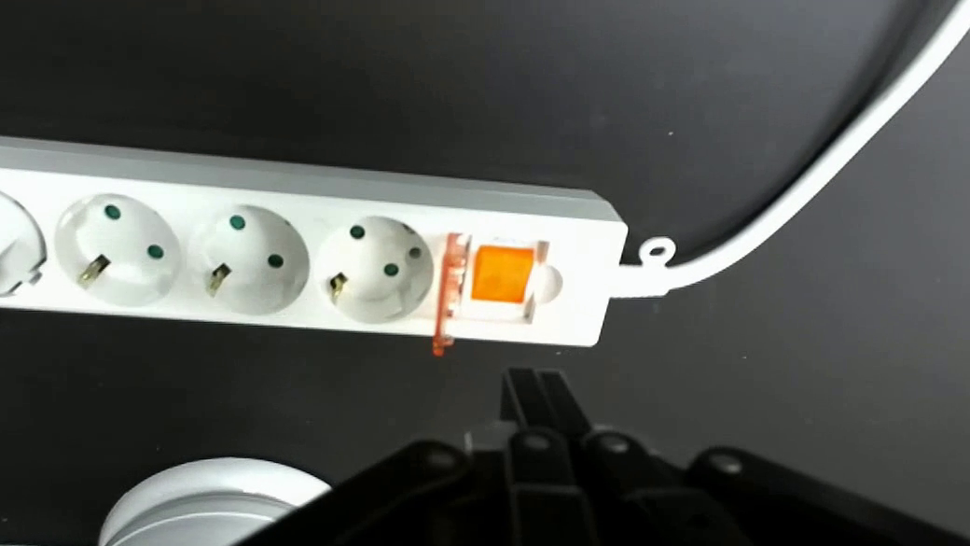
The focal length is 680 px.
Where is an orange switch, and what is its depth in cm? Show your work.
Location: (504, 264)
Opposite edges: (473, 272), (529, 276)
Apparent size = √((529 − 473)² + (276 − 272)²) = 56 px
Physical size ≈ 1.9 cm
Depth = focal length × physical size / apparent size = 680 × 1.9 / 56 = 23.1 cm
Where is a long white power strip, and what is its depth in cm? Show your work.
Location: (180, 236)
Opposite edges: (207, 320), (221, 158)
Apparent size = √((221 − 207)² + (320 − 158)²) = 163 px
Physical size ≈ 5.6 cm
Depth = focal length × physical size / apparent size = 680 × 5.6 / 163 = 23.4 cm
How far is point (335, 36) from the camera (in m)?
0.233
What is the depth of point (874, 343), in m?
0.308
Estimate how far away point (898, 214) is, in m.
0.278
